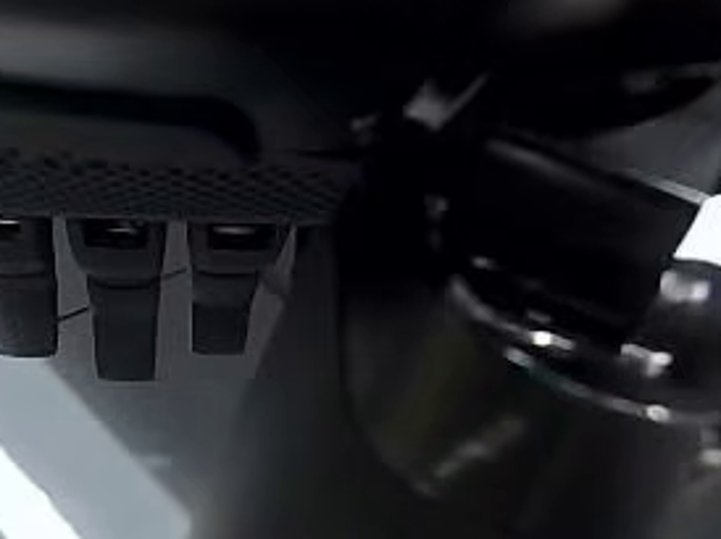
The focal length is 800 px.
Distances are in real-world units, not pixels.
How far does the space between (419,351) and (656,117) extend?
2.5cm

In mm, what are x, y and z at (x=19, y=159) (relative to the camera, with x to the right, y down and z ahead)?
(-31, -10, 71)

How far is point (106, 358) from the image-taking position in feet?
0.506

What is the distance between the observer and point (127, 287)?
13.7 centimetres

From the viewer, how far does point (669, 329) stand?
0.220 ft

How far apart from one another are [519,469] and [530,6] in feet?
0.105

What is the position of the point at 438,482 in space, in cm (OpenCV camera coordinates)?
(0.6, 1.6, 6.1)

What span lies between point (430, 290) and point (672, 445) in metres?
0.020

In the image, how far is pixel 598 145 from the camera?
67 millimetres

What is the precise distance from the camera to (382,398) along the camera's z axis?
0.063 meters

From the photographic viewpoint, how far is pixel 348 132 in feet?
0.218

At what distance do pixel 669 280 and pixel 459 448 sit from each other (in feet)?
0.073

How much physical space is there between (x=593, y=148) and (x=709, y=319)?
1.6 centimetres

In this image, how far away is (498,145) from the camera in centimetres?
6.5

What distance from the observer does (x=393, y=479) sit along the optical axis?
0.062 m

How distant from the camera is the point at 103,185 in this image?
0.077 meters

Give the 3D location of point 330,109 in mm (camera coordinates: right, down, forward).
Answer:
(-3, -12, 65)
